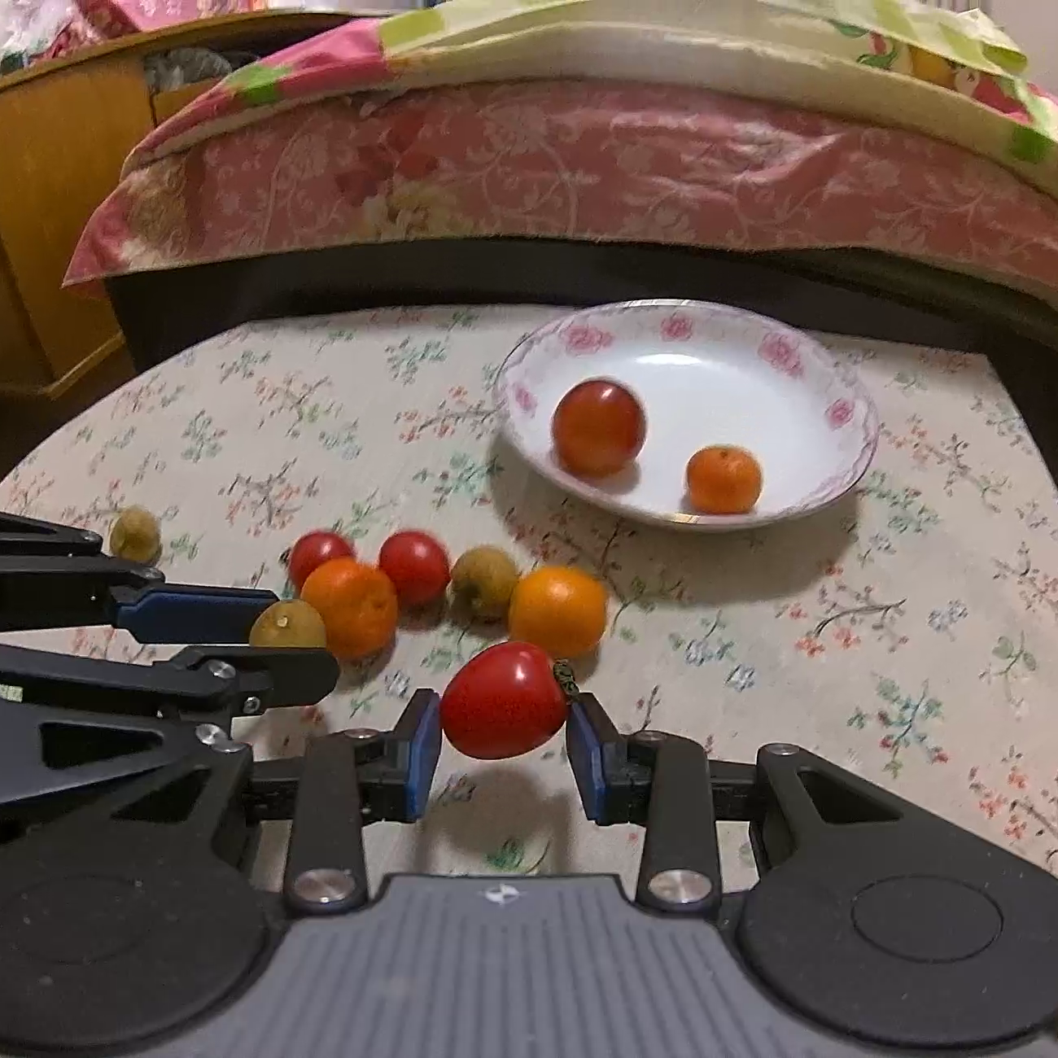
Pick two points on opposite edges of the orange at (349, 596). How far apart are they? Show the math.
Real span ≈ 3.7 cm
Endpoints: (330, 559), (378, 650)
Apparent span = √((378 − 330)² + (650 − 559)²) = 103 px
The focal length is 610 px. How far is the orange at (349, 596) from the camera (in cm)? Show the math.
Depth = focal length × real span ÷ apparent span = 610 × 3.7 ÷ 103 = 21.9 cm
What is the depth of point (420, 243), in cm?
39.1
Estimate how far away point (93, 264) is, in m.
0.436
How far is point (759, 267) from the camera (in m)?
0.331
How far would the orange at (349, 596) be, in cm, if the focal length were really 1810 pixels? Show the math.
Depth = focal length × real span ÷ apparent span = 1810 × 3.7 ÷ 103 = 65.0 cm
